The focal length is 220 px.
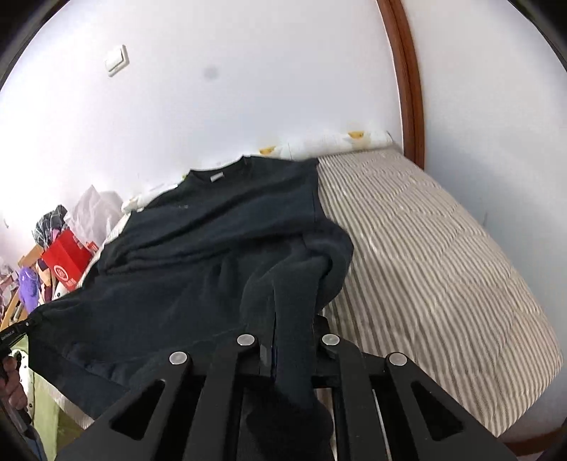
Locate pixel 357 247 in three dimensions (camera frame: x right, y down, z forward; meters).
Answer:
(0.093, 0.008, 0.280)

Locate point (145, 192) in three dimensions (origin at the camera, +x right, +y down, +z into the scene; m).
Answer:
(-0.486, -0.168, 0.621)

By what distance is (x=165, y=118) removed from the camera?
1.629ft

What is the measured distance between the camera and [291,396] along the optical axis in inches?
2.58

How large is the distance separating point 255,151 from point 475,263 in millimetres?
577

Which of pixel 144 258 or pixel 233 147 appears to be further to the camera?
pixel 233 147

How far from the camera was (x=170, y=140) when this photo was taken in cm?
54.0

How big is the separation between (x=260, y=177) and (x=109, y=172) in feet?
1.968

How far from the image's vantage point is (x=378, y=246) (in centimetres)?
27.1

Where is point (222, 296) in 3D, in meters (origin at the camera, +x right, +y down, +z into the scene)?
(-0.074, 0.063, 0.236)

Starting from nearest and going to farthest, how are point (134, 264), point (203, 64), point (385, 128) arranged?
1. point (134, 264)
2. point (203, 64)
3. point (385, 128)

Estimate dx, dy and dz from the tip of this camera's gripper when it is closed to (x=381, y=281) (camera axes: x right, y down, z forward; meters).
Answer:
(0.106, 0.009, 0.102)

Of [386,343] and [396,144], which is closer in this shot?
[386,343]

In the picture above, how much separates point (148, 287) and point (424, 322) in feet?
1.171

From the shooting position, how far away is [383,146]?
523 mm

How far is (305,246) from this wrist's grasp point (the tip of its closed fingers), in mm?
135

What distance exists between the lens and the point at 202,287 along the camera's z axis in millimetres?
253

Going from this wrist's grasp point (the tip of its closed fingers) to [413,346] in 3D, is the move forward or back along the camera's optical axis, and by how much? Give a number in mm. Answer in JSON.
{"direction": "forward", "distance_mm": 35}

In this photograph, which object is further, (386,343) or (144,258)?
(144,258)

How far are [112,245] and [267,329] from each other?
0.494 metres

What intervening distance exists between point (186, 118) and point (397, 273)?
634 millimetres

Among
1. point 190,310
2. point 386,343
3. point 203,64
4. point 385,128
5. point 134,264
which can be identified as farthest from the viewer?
point 385,128

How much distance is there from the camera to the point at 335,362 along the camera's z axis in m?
0.072

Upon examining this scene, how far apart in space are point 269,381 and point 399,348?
15.8cm

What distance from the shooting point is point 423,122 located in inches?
18.61

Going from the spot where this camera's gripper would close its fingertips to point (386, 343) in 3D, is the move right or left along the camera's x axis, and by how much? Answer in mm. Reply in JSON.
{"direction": "right", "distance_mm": 92}

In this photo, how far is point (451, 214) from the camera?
0.284 meters
